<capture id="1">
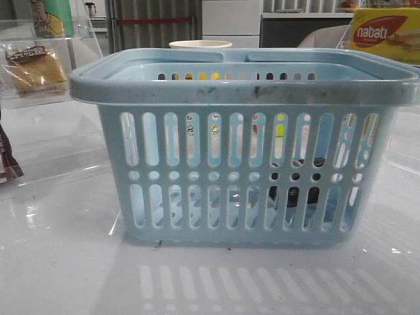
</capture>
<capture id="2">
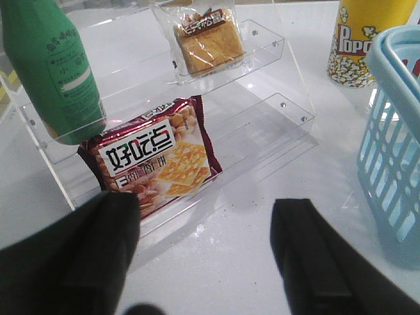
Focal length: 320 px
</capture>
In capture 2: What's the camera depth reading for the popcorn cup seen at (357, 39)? approx. 0.512 m
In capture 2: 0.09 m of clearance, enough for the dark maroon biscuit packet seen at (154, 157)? no
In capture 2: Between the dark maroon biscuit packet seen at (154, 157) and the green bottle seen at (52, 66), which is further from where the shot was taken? the dark maroon biscuit packet
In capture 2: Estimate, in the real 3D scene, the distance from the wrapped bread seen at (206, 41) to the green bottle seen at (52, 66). approx. 0.190 m
